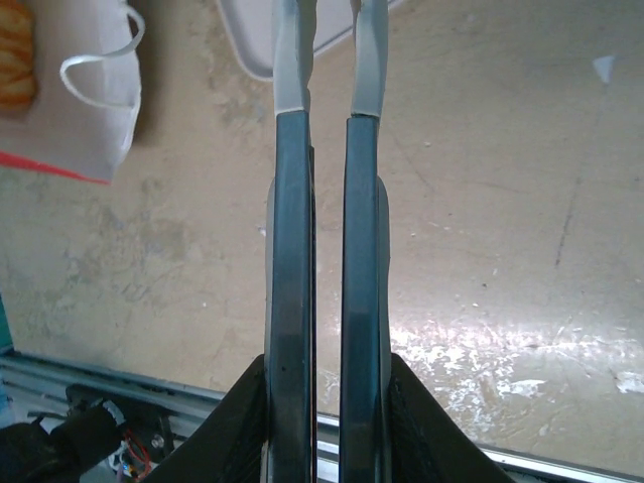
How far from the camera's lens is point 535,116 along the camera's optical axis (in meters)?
0.221

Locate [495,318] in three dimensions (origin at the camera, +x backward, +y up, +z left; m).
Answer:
(-0.252, -0.049, -0.111)

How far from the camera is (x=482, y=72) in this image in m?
0.230

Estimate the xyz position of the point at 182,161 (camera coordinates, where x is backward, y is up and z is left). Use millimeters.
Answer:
(-361, 73, 128)

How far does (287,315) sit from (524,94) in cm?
21.4

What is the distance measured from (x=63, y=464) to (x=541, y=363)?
0.462 meters

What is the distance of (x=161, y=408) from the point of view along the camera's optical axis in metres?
0.447

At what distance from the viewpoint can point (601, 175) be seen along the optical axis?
0.694 ft

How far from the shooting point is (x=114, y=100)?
1.179 feet

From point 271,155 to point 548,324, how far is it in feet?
0.741

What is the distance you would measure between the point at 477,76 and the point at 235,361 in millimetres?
311

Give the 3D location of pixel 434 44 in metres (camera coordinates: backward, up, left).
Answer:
(-0.240, 0.120, -0.069)

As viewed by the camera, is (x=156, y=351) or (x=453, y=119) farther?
(x=156, y=351)

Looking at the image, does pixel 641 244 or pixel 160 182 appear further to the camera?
pixel 160 182

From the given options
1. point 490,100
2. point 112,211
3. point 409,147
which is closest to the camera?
point 490,100

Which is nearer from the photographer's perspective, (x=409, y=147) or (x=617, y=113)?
(x=617, y=113)

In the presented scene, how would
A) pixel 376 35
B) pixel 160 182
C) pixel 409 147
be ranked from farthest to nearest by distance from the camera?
pixel 160 182 > pixel 409 147 > pixel 376 35

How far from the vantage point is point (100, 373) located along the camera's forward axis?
1.655 ft

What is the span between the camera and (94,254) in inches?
18.06

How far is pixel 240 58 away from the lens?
0.293 meters

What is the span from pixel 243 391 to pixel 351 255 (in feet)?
0.103

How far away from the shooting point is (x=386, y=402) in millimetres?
72

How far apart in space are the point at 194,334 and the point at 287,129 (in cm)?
35.9
